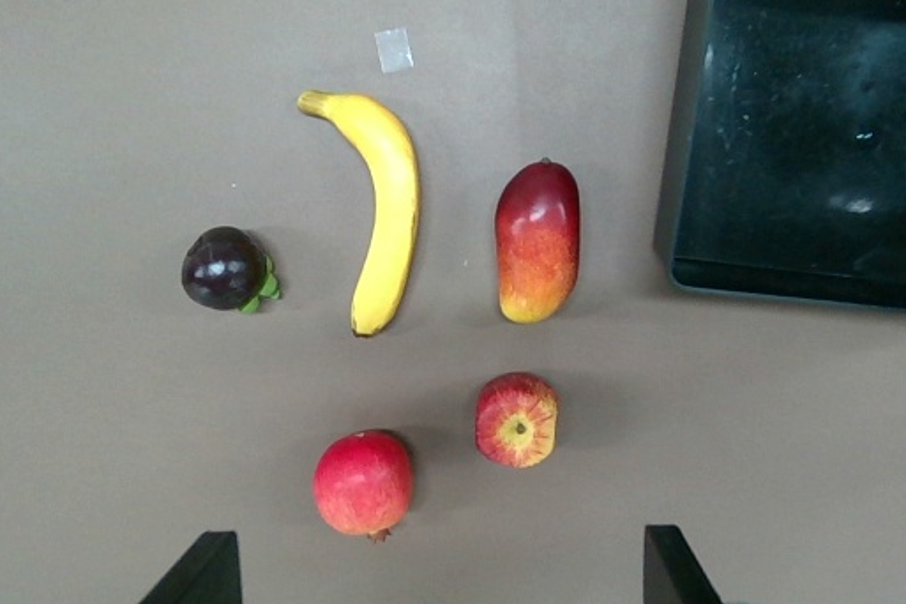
<question>Along the line the hand is pointing, how far ahead of the fingertips does the box at <689, 119> lie, in cm?</question>
<answer>Close to 31cm.</answer>
<question>Does the end effector need a leftward or rightward shift to align with the box at <689, 119>?</question>
<answer>That's right.</answer>
<question>In the tool frame, what's the up/down move from the current aim to the box at <689, 119>, in cm?</question>
<answer>Approximately 15cm up.</answer>
